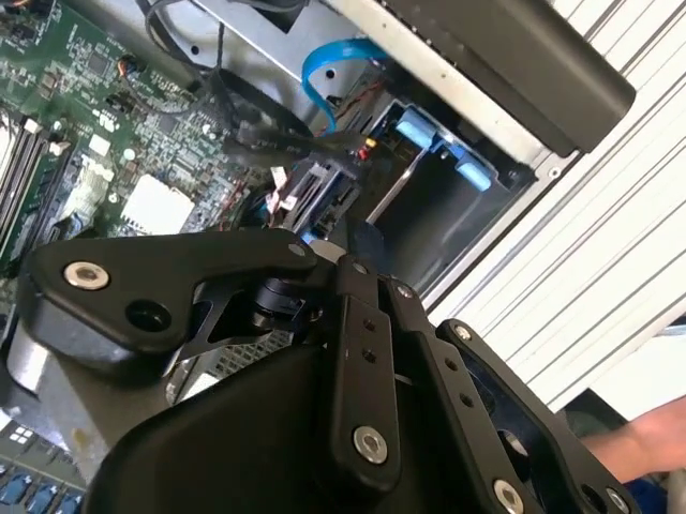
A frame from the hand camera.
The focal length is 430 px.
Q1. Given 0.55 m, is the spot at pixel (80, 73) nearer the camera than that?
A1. yes

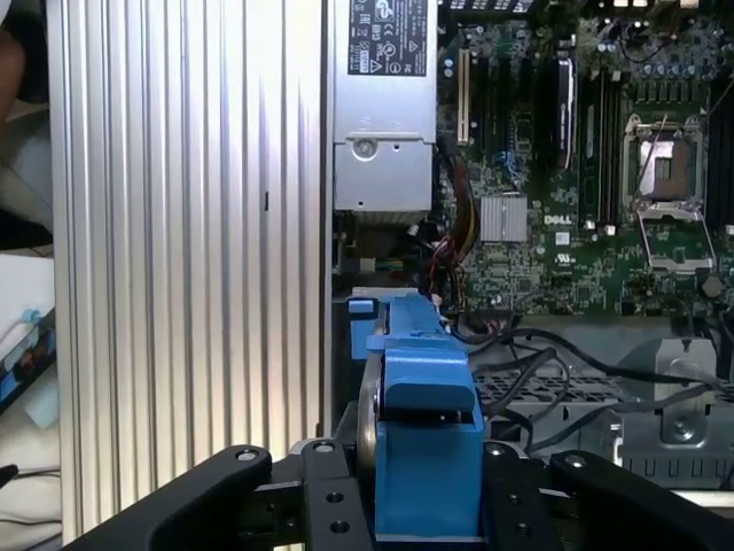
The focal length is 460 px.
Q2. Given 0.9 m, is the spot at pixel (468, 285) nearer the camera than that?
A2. yes

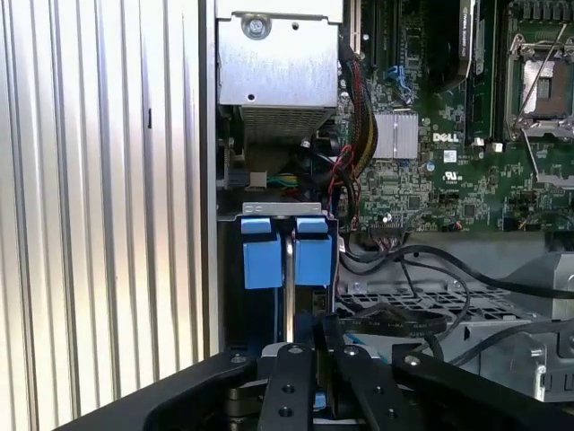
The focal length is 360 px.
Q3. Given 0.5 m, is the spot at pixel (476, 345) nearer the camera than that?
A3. yes

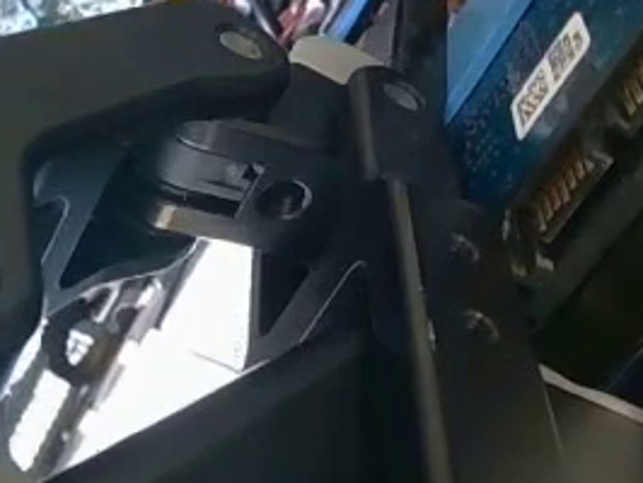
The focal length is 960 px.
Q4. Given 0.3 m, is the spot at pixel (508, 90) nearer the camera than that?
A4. yes

